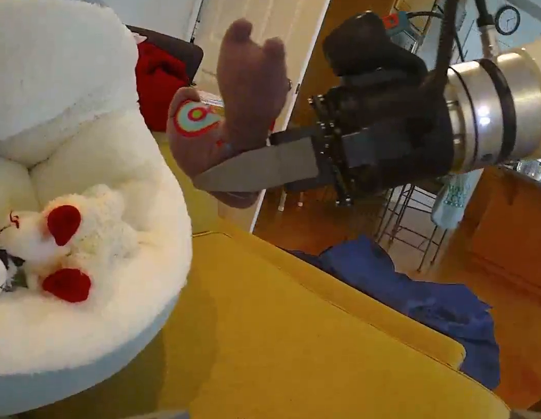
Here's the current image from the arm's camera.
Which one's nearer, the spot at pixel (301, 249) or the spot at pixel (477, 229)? spot at pixel (301, 249)
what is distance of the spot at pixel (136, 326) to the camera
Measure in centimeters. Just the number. 43
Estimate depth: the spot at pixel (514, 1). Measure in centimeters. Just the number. 468
